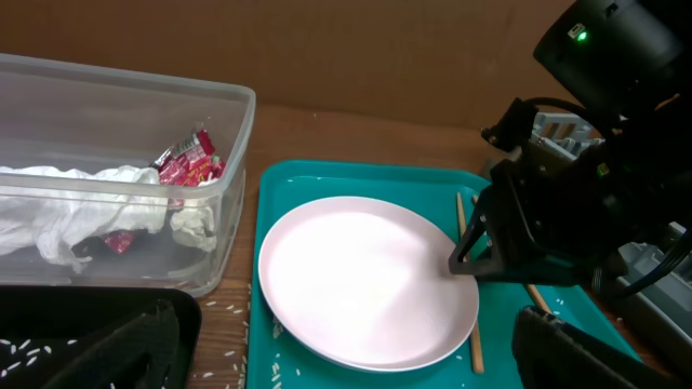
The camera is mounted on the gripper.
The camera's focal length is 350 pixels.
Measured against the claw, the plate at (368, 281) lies right.
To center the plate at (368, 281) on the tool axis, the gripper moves 0.019 m to the right and 0.131 m down.
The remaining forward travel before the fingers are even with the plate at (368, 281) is 0.173 m.
